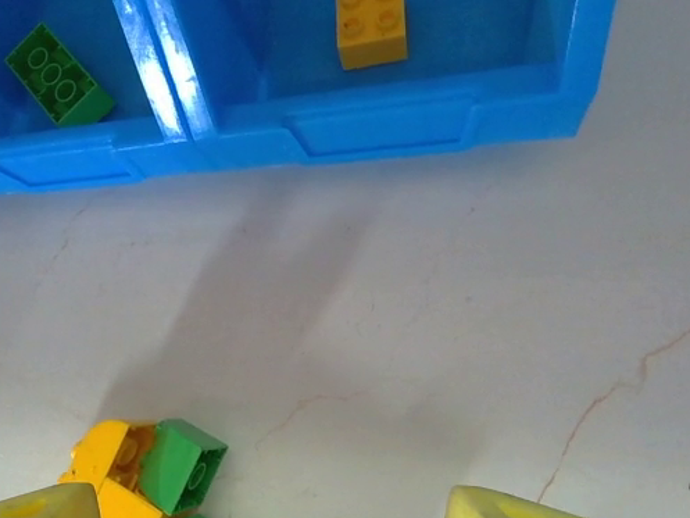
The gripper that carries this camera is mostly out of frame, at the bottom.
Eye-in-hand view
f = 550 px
- How far forward is the green lego near 61,75, measured from the fingertips along where the gripper points?
- 25.8 cm
- What left-right shift would put the TCP in line with the green lego near 61,75?
- left: 11.7 cm
- To point my fingers straight at the green lego near 61,75, up or down in my image?
- up
